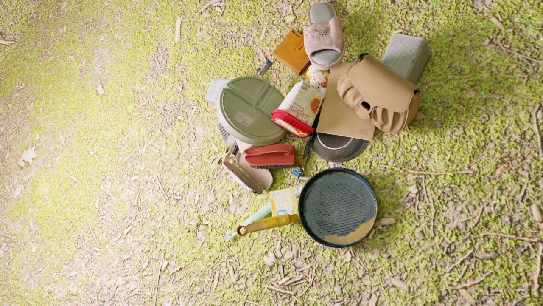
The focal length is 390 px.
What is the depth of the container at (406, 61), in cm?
98.4
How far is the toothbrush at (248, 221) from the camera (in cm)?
112.7
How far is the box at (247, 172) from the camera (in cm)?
114.8
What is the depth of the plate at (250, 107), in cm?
112.3
